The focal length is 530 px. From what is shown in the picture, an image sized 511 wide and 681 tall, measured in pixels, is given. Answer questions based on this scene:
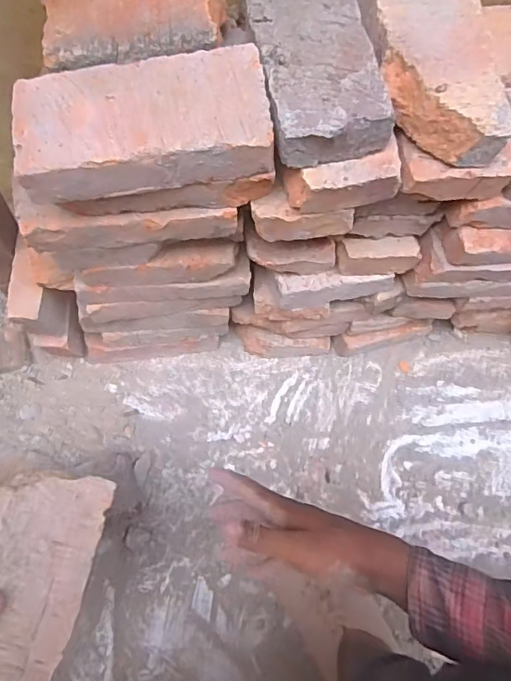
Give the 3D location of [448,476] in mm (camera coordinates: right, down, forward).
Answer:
(260, 181, 756)

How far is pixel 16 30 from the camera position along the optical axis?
0.450 m

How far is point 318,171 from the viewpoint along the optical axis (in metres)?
0.404

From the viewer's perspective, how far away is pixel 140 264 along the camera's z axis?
52.0 cm

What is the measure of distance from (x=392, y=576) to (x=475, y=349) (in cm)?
34.4

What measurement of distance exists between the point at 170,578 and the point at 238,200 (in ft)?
1.566

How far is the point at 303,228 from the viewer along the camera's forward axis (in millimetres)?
462

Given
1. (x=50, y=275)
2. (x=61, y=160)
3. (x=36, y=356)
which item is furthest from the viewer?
(x=36, y=356)

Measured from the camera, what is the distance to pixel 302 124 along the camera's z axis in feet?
1.198

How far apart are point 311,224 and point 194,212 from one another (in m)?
0.102

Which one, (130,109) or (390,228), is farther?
(390,228)

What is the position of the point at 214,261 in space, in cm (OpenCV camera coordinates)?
(-4.3, -8.2, 53.1)

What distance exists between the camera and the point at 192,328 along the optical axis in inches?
27.39

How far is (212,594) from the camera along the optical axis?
66.2 cm

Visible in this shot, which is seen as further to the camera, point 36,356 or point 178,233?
point 36,356

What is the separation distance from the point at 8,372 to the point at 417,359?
59.0 centimetres

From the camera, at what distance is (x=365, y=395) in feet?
2.539

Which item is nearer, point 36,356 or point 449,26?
point 449,26

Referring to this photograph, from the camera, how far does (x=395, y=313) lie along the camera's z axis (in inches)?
27.34

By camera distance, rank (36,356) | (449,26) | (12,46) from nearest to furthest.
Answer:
(449,26), (12,46), (36,356)

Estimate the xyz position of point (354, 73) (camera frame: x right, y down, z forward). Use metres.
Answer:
(0.072, -0.198, 0.380)

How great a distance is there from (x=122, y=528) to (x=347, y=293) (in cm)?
40.0

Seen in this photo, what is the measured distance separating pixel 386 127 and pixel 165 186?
168 millimetres
